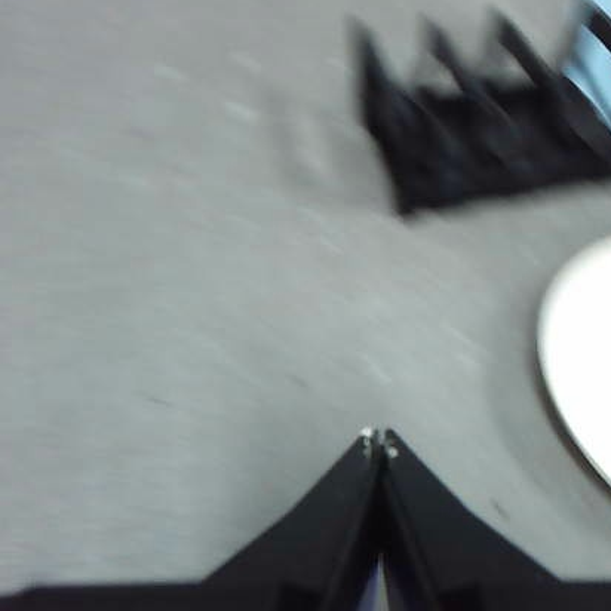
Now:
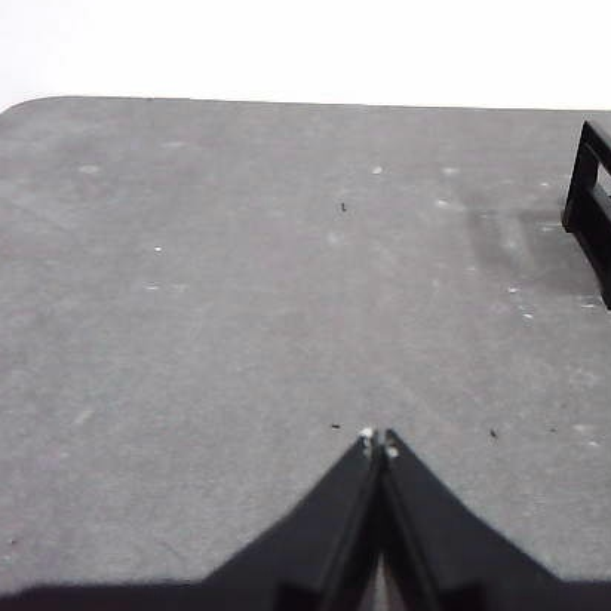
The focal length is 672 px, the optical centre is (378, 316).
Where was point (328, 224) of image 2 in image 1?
[123, 166]
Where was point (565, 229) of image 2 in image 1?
[359, 126]
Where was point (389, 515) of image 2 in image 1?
on the gripper
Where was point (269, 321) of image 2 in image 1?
[82, 305]
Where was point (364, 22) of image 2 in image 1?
out of view
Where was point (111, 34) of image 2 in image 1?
out of view
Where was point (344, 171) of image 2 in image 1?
[131, 84]
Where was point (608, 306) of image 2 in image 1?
[396, 216]
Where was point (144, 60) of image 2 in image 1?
out of view
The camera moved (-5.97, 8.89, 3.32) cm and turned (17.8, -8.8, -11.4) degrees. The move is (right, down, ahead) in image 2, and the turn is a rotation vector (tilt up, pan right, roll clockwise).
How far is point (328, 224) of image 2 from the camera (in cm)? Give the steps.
In image 1: (123, 166)
Lens distortion: small
Corrected for the turn = (123, 166) rotated by (-17.8, 8.8, 11.4) degrees = (253, 344)
Parallax in y = 344 - 224 = 120 px
Pixels from centre = 344 - 316 = 28 px
Depth = (focal length * move down - pixels from centre * move ahead) / parallax = (672 * 8.89 - 28 * 3.32) / 120 = (5974.08 - 92.96) / 120 = 5881.12 / 120 = 49.0 cm
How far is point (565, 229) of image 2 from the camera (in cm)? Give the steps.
In image 1: (359, 126)
Lens distortion: small
Corrected for the turn = (359, 126) rotated by (-17.8, 8.8, 11.4) degrees = (478, 348)
Parallax in y = 348 - 229 = 119 px
Pixels from centre = 348 - 316 = 32 px
Depth = (focal length * move down - pixels from centre * move ahead) / parallax = (672 * 8.89 - 32 * 3.32) / 119 = (5974.08 - 106.24) / 119 = 5867.84 / 119 = 49.3 cm
